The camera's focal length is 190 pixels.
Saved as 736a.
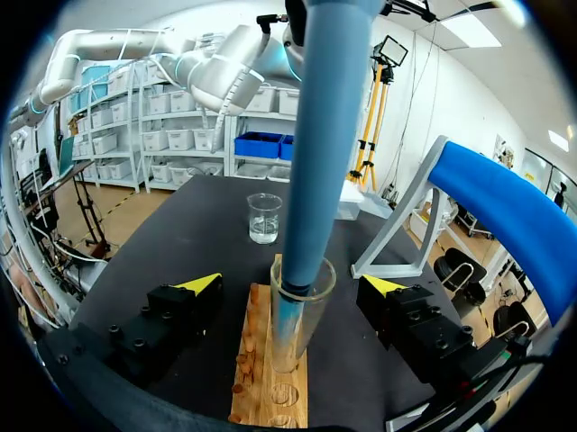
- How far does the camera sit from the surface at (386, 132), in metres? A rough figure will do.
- 2.1 m
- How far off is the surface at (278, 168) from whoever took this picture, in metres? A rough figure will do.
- 2.1 m
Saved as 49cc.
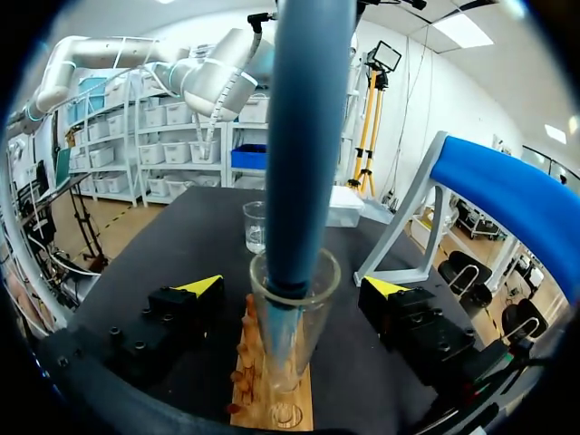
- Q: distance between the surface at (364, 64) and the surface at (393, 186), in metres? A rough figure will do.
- 1.7 m
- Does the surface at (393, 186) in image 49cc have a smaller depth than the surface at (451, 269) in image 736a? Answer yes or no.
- no
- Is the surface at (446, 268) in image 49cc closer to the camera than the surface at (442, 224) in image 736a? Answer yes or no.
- yes
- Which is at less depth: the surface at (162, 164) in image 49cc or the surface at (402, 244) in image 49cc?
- the surface at (402, 244) in image 49cc
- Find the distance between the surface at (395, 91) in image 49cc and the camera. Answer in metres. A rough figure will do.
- 1.8 m
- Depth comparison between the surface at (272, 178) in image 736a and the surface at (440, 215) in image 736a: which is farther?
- the surface at (272, 178) in image 736a
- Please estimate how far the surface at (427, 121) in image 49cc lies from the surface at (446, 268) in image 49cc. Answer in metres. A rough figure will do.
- 2.2 m
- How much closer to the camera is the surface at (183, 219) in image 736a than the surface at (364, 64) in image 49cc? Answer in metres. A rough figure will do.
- 0.8 m
